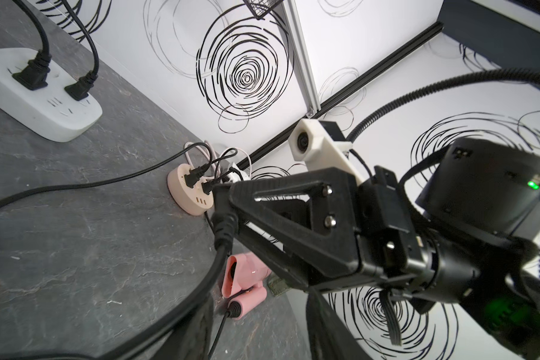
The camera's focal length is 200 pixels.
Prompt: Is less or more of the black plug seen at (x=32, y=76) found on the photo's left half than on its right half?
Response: more

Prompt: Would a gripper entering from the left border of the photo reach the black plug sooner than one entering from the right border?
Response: yes

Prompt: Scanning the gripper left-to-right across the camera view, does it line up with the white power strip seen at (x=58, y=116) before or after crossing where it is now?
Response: before

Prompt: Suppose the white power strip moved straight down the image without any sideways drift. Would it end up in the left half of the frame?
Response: yes

